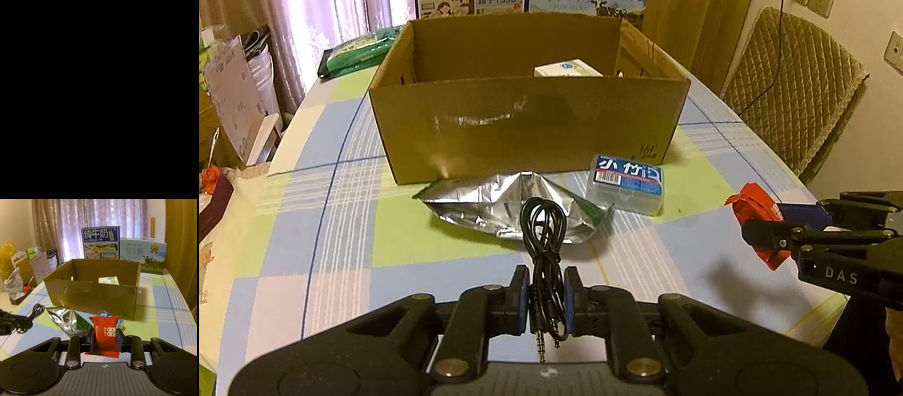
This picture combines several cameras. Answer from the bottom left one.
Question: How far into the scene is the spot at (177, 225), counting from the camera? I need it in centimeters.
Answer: 51.4

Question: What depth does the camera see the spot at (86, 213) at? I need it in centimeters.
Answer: 127.2

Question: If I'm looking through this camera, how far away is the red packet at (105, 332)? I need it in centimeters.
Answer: 13.4

